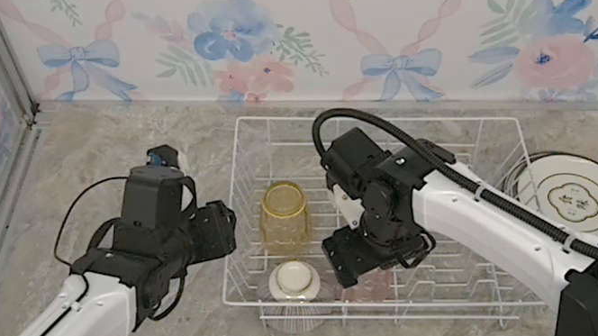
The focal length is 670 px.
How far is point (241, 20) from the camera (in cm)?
113.1
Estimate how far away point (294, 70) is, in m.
1.21
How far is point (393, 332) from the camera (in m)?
0.95
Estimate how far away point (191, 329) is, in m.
0.95
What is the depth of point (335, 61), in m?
1.20
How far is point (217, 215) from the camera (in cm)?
79.9
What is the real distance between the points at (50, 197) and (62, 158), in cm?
8.6
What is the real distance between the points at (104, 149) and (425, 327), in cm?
61.7
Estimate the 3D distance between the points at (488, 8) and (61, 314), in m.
0.85
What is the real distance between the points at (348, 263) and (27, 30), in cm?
70.5
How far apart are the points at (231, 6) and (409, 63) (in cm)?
33.1
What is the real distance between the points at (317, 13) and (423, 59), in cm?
21.6
